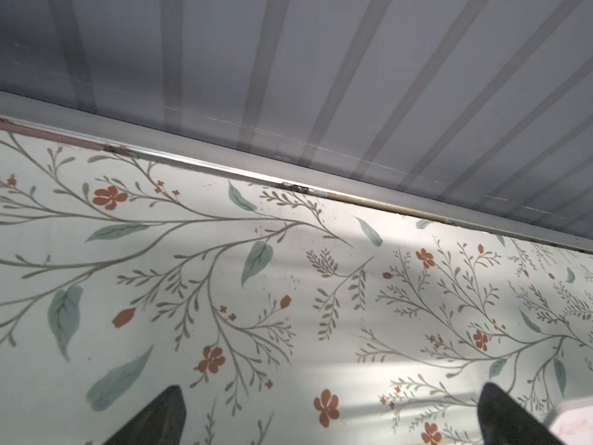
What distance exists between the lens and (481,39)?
19.2 centimetres

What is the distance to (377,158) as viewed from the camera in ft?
0.925

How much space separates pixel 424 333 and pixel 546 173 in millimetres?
236

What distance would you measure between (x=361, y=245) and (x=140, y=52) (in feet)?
0.646

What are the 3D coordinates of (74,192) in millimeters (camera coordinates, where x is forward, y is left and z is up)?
(187, 127, 16)

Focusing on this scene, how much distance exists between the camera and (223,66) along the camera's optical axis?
21.4 centimetres

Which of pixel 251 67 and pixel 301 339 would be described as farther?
pixel 251 67

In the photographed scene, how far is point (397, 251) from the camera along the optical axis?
24.5 cm

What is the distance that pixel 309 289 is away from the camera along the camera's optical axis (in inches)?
7.97

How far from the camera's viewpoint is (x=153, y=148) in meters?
0.238

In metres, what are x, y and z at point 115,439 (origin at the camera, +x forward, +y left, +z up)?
(0.075, 0.043, -0.049)

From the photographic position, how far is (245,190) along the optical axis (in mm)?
226

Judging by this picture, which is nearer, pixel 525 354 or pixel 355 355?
pixel 355 355

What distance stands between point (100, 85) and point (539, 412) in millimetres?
403

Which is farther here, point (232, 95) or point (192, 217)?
point (232, 95)

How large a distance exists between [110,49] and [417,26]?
0.649 ft

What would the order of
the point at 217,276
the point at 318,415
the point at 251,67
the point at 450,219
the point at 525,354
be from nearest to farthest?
the point at 318,415 < the point at 217,276 < the point at 251,67 < the point at 525,354 < the point at 450,219

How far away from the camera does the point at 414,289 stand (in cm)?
23.0

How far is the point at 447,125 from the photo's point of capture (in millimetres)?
250

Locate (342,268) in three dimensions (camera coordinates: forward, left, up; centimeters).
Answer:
(21.9, -3.6, -3.3)

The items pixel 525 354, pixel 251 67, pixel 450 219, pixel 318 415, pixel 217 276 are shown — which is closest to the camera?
pixel 318 415

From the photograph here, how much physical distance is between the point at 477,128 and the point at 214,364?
0.271m

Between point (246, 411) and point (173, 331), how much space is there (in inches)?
2.19
